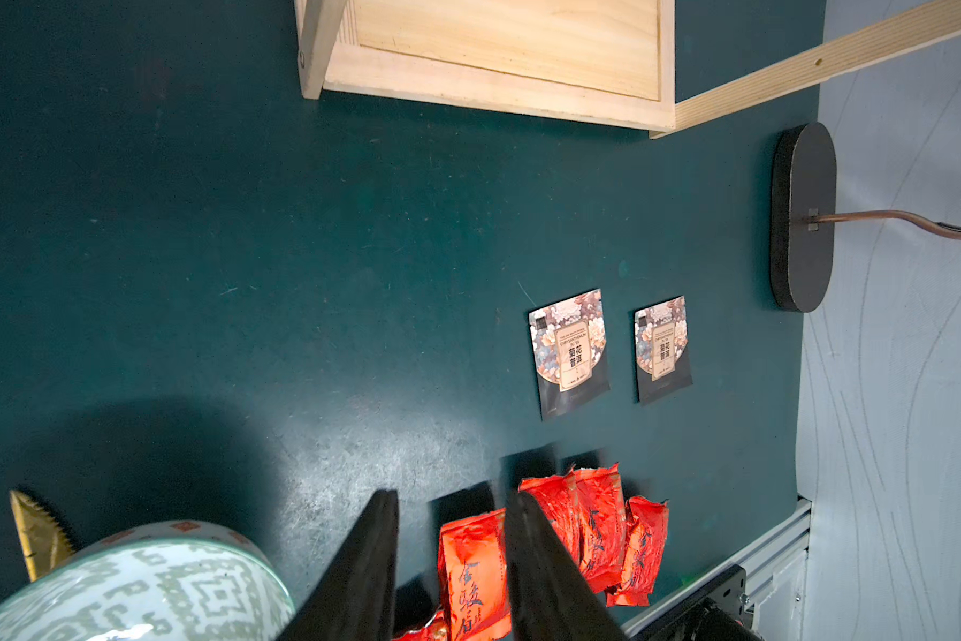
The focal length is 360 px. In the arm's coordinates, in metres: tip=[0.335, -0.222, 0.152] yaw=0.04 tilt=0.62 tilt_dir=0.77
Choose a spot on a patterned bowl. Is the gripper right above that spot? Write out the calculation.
Patterned bowl: at (176, 579)
Spot straight below the gripper: (346, 385)
Error right in the picture ≈ -0.086 m
Error up in the picture ≈ -0.080 m
Picture right, in the arm's axes = (cos(yaw), sin(yaw)) = (cos(0.04), sin(0.04)) = (0.999, 0.040)
Picture up, in the arm's axes = (-sin(yaw), cos(yaw)) = (-0.040, 0.999)
Move = error right * picture right + error up * picture up = -0.086 * (0.999, 0.040) + (-0.080) * (-0.040, 0.999) = (-0.083, -0.083) m
New position = tip + move = (0.335, -0.222) + (-0.083, -0.083) = (0.252, -0.305) m
Distance to move = sqrt((-0.083)^2 + (-0.083)^2) = 0.117 m
Lined up (within 0.02 m)? 0.117 >= 0.02, so no
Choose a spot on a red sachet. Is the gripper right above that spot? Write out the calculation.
Red sachet: at (600, 492)
Spot straight below the gripper: (346, 385)
Error right in the picture ≈ 0.204 m
Error up in the picture ≈ -0.109 m
Picture right, in the arm's axes = (cos(yaw), sin(yaw)) = (cos(0.04), sin(0.04)) = (0.999, 0.040)
Picture up, in the arm's axes = (-sin(yaw), cos(yaw)) = (-0.040, 0.999)
Move = error right * picture right + error up * picture up = 0.204 * (0.999, 0.040) + (-0.109) * (-0.040, 0.999) = (0.208, -0.101) m
New position = tip + move = (0.335, -0.222) + (0.208, -0.101) = (0.543, -0.323) m
Distance to move = sqrt(0.208^2 + (-0.101)^2) = 0.231 m
Lined up (within 0.02 m)? 0.231 >= 0.02, so no
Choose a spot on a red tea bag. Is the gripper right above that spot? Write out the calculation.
Red tea bag: at (650, 514)
Spot straight below the gripper: (346, 385)
Error right in the picture ≈ 0.264 m
Error up in the picture ≈ -0.143 m
Picture right, in the arm's axes = (cos(yaw), sin(yaw)) = (cos(0.04), sin(0.04)) = (0.999, 0.040)
Picture up, in the arm's axes = (-sin(yaw), cos(yaw)) = (-0.040, 0.999)
Move = error right * picture right + error up * picture up = 0.264 * (0.999, 0.040) + (-0.143) * (-0.040, 0.999) = (0.269, -0.132) m
New position = tip + move = (0.335, -0.222) + (0.269, -0.132) = (0.604, -0.354) m
Distance to move = sqrt(0.269^2 + (-0.132)^2) = 0.300 m
Lined up (within 0.02 m)? 0.300 >= 0.02, so no
